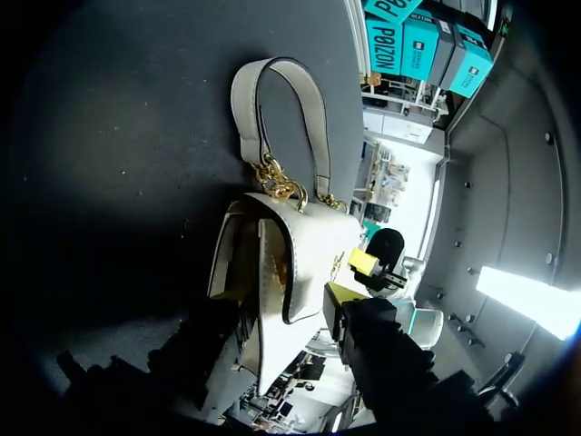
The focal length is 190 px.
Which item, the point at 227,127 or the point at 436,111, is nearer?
the point at 227,127

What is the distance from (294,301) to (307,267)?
20 millimetres

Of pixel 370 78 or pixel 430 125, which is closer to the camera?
pixel 370 78

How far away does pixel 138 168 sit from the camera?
51mm

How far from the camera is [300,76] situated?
0.373 feet

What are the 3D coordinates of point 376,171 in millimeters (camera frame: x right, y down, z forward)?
(2190, -1150, 4454)

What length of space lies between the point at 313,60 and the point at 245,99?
0.129m

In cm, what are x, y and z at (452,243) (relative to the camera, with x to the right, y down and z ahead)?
(408.9, 69.0, 352.0)

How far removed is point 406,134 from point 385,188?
1.517 metres

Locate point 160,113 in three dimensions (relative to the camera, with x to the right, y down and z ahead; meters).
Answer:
(-0.048, -0.038, 0.052)

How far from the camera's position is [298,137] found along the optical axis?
6.38 inches

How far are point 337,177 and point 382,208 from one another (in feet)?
14.408

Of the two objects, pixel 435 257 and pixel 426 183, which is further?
pixel 426 183

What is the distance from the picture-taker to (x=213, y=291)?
97mm

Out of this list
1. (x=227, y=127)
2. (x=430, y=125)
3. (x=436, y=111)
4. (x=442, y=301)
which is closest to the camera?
(x=227, y=127)

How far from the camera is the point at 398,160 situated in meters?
4.407

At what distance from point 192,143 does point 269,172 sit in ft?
0.166

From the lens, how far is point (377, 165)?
4.425m

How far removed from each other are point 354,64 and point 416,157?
5166 mm

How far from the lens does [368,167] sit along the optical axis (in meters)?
4.477

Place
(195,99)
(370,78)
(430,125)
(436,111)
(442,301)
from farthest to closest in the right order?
(442,301)
(430,125)
(436,111)
(370,78)
(195,99)

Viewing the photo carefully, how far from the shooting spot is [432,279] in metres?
3.632

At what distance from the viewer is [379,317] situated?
0.221 ft
